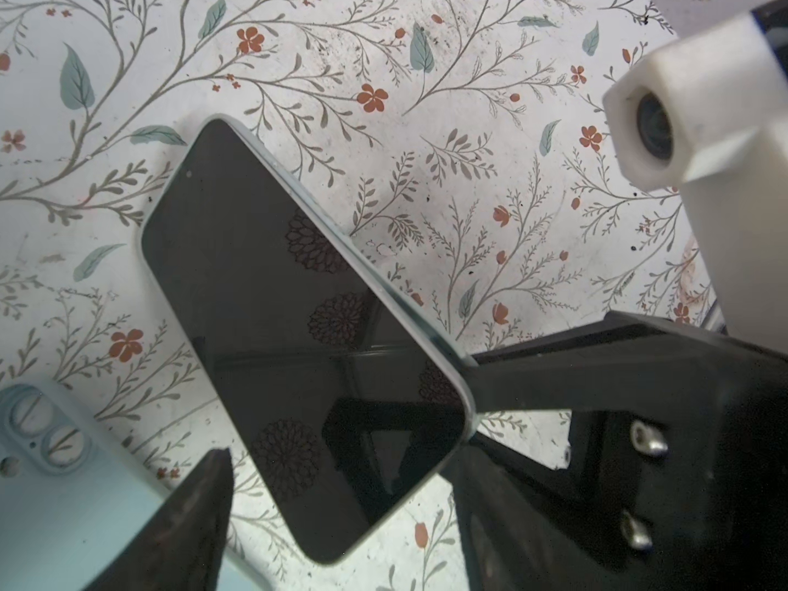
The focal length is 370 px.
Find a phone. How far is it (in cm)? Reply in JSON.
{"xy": [331, 367], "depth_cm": 12.2}
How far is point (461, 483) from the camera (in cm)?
9.2
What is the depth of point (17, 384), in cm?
15.4
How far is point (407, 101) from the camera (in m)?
0.228
